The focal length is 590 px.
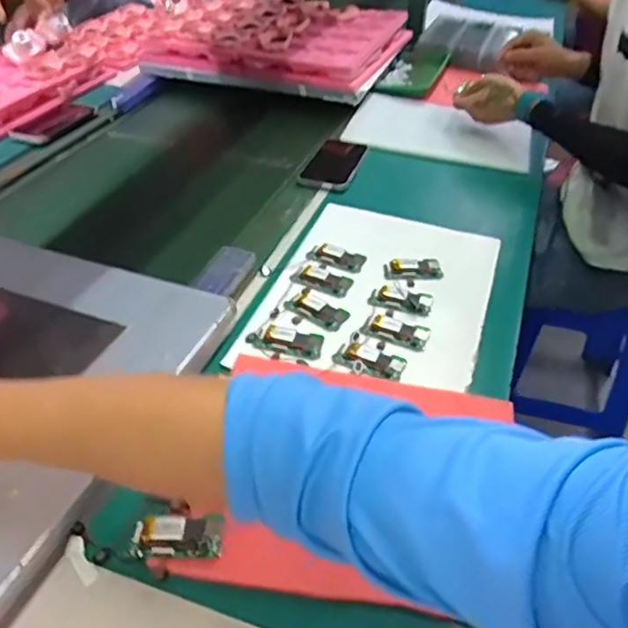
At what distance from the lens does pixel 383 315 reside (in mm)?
670

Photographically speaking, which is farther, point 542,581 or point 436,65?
point 436,65

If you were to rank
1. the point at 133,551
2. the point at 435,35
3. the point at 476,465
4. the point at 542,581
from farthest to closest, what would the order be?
the point at 435,35, the point at 133,551, the point at 476,465, the point at 542,581

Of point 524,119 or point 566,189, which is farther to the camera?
point 566,189

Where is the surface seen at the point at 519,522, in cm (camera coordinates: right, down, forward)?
(9.0, 9.2, 26.0)

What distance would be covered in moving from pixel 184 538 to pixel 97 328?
0.791 ft

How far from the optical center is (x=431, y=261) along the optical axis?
0.746 m

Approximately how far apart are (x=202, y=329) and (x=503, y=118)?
655 mm

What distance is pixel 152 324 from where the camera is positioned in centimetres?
59.1

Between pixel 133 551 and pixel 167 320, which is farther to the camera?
pixel 167 320

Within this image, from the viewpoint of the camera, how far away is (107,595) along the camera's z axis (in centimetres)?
43.8

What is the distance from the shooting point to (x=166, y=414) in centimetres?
37.2

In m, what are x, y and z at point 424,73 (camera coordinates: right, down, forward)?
(0.217, -0.473, 1.154)

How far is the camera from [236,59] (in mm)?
1130

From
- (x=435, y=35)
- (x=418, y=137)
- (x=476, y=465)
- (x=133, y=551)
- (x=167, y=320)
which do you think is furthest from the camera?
(x=435, y=35)

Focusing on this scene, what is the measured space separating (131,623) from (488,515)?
29.5 centimetres

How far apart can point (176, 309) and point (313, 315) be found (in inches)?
6.00

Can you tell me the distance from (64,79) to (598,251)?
1.051 metres

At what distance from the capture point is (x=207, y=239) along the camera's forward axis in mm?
810

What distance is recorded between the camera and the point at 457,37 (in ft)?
4.139

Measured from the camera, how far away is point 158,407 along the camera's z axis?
0.373m

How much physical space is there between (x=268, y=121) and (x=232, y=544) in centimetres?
82.9

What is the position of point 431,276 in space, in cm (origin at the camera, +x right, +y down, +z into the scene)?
(14.6, -4.6, 72.8)
